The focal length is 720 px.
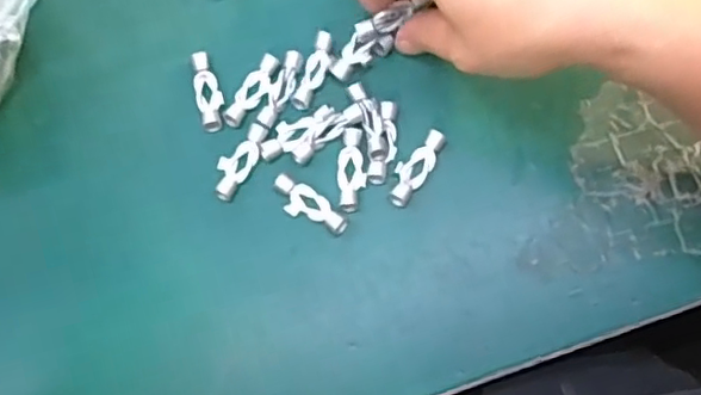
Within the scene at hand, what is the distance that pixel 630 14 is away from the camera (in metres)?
0.242

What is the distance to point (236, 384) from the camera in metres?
0.308

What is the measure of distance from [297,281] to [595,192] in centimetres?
13.8

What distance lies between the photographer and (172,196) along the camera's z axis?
32.6cm

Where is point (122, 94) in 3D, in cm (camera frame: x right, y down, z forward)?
(-10.8, -4.9, 33.9)

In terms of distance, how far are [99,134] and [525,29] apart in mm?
199

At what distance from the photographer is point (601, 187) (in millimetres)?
323

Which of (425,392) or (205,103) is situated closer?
(425,392)

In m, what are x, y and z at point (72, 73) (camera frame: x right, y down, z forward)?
(-0.134, -0.060, 0.344)

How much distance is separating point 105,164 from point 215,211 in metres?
0.058

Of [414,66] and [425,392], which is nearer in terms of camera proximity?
[425,392]

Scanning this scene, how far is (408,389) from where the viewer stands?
305 millimetres

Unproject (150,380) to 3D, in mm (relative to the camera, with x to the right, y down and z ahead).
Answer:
(-86, 79, 310)

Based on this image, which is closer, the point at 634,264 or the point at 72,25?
the point at 634,264

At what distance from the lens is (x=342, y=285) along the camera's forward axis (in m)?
0.316

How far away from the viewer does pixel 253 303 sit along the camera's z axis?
31.6cm

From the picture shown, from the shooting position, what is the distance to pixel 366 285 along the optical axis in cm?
31.5

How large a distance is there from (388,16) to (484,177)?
0.280ft

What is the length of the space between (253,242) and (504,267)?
11.2cm

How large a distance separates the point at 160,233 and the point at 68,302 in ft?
0.164

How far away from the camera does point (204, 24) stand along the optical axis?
347 millimetres
